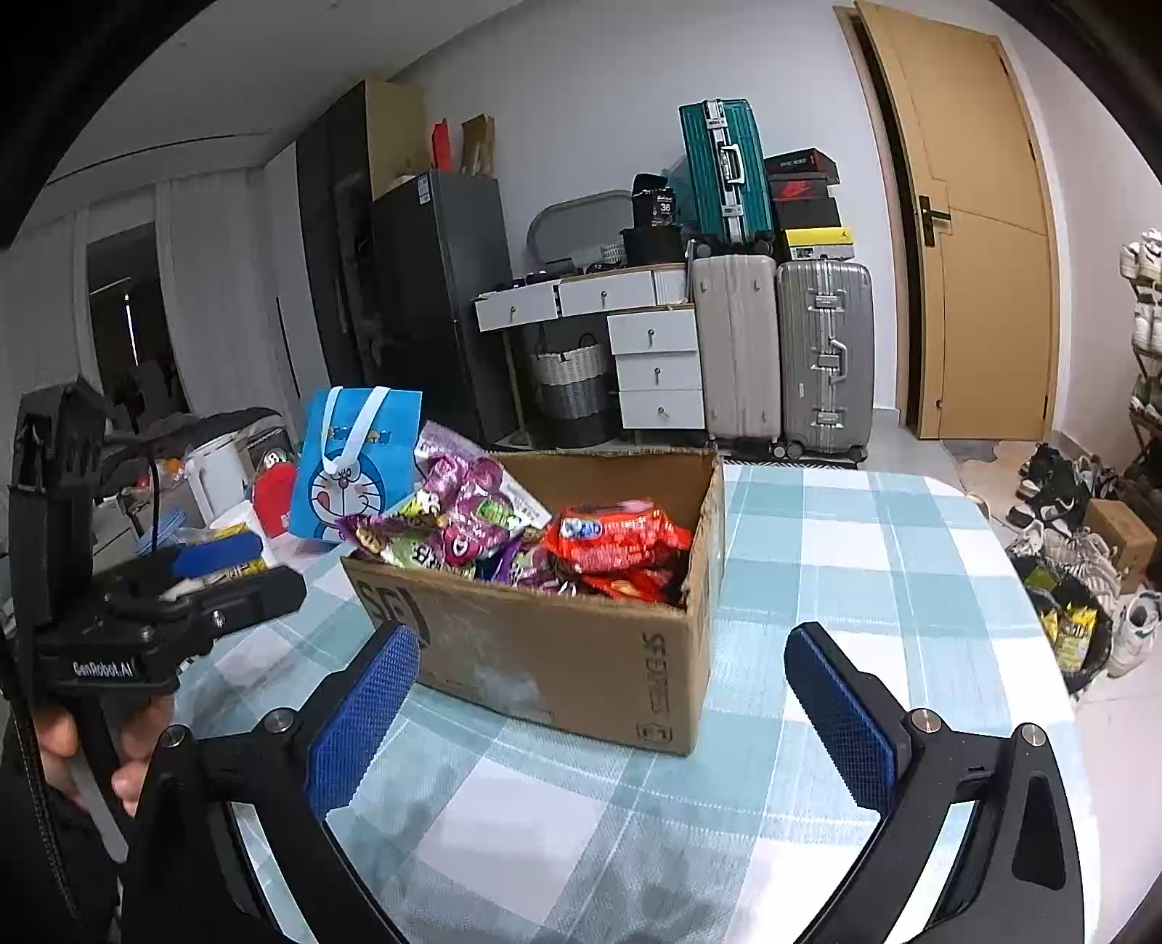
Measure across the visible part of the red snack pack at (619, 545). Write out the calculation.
True size ~ 3.8 cm
Endpoints: (615, 505), (622, 570)
Size in the image = sqrt((622 - 615)**2 + (570 - 505)**2) = 65 px
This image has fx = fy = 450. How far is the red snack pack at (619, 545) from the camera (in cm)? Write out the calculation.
Depth = focal length * true size / size in the image = 450 * 3.8 / 65 = 26.3 cm
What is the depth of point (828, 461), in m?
1.791
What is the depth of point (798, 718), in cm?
23.5
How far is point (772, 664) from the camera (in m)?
0.281
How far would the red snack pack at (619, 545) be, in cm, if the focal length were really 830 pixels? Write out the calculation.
Depth = focal length * true size / size in the image = 830 * 3.8 / 65 = 48.5 cm
